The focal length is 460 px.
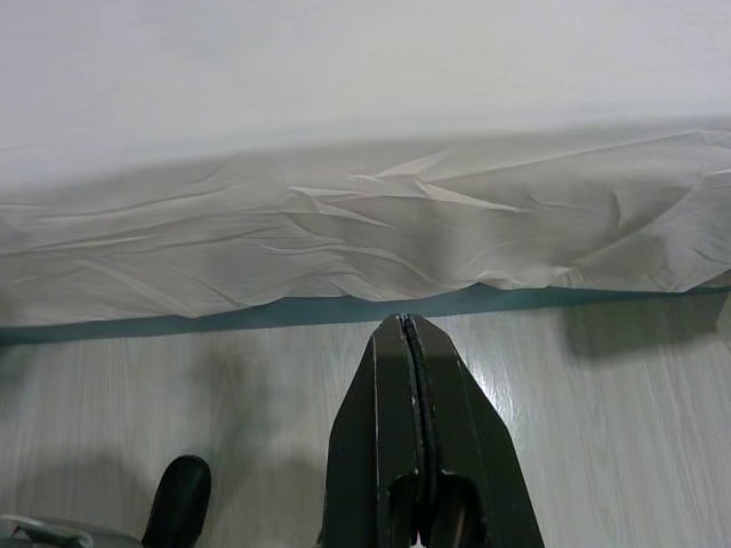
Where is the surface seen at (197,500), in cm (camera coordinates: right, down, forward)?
(-22.9, 31.6, 62.0)

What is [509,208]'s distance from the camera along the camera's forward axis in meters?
0.309

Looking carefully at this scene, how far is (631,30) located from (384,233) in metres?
0.205

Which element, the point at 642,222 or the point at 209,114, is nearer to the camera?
the point at 209,114

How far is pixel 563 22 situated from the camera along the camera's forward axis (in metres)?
0.294

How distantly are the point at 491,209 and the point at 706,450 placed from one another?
2.019 ft

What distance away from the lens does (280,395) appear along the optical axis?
676 millimetres

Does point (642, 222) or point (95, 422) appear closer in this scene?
point (642, 222)

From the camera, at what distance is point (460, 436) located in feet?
0.230

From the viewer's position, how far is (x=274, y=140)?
0.914ft

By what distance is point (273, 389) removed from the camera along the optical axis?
679 millimetres

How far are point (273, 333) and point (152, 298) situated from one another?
0.987 ft

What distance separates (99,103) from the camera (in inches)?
11.34

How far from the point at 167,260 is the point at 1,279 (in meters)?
0.139

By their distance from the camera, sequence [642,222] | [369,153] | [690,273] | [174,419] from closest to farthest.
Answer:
[369,153] < [642,222] < [690,273] < [174,419]

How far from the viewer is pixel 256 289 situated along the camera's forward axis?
416mm

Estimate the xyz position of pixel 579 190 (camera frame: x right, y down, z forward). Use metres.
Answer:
(0.139, -0.050, 0.301)

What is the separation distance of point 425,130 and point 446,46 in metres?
0.060

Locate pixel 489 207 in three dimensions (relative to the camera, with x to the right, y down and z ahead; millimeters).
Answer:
(81, -39, 306)

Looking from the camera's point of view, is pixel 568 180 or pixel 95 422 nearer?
pixel 568 180

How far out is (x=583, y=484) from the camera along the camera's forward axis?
64.3cm

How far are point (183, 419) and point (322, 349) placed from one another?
22.5cm

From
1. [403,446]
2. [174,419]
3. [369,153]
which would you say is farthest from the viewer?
[174,419]
